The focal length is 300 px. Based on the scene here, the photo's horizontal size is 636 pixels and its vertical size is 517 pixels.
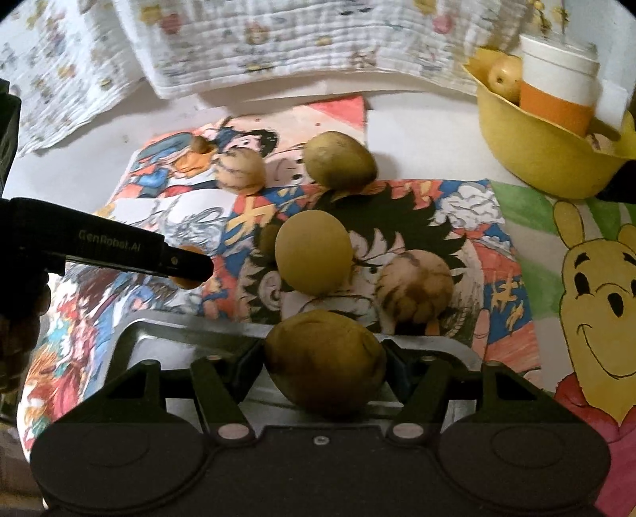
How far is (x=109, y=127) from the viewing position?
389mm

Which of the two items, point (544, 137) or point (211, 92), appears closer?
point (544, 137)

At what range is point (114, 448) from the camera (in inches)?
1.63

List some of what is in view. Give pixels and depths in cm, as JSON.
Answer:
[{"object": "big olive fruit", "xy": [324, 362], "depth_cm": 11.8}, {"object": "yellow bowl", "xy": [548, 158], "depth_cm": 18.8}, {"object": "pale fruit", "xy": [503, 75], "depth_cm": 21.8}, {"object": "green fruit", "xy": [338, 158], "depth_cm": 24.5}, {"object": "round yellow fruit", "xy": [313, 250], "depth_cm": 19.8}]

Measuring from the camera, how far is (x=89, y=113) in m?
0.334

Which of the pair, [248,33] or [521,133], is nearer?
[521,133]

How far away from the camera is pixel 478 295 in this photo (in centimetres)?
19.9

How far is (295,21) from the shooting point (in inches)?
9.43

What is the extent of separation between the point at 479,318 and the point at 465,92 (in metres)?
0.289

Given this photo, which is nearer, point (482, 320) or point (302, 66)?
point (482, 320)

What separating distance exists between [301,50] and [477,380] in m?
0.358

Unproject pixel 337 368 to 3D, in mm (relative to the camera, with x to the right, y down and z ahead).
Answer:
(6, 38, 117)

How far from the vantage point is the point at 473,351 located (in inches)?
6.72

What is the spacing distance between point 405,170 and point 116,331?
1.071ft

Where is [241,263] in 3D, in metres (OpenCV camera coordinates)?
(-0.071, -0.009, 0.256)

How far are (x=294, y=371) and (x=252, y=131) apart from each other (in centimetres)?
35.5

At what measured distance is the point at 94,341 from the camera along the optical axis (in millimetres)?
239

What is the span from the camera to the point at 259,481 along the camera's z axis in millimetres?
42
